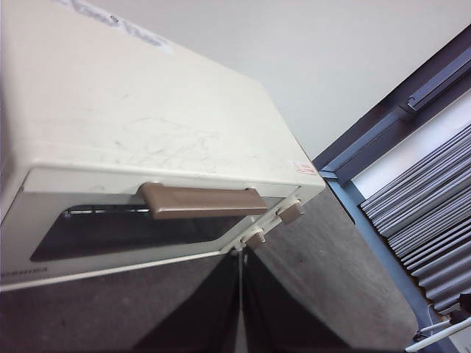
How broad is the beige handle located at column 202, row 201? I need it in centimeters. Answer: About 2.5 centimeters.
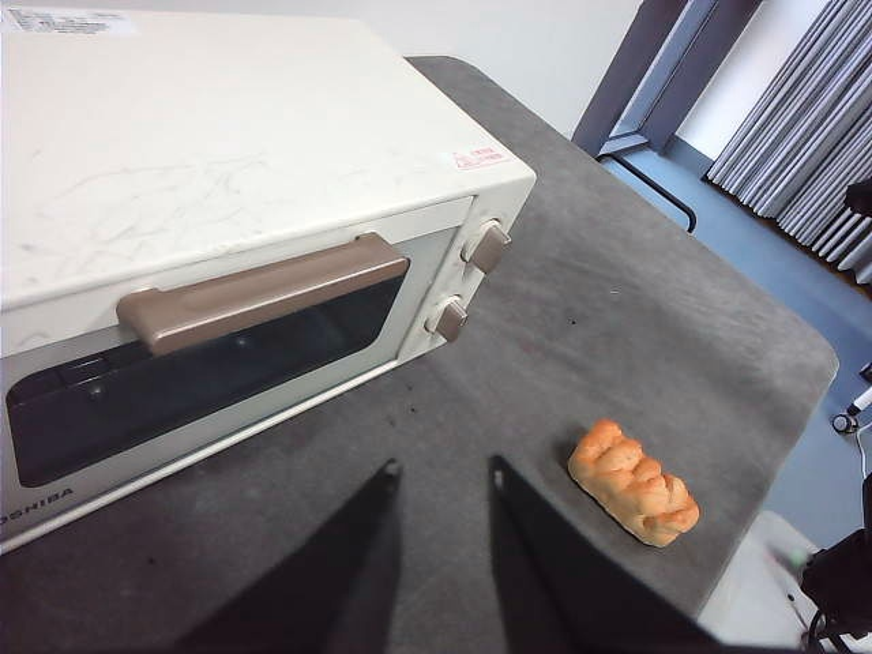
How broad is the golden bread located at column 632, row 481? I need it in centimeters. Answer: About 5.8 centimeters.
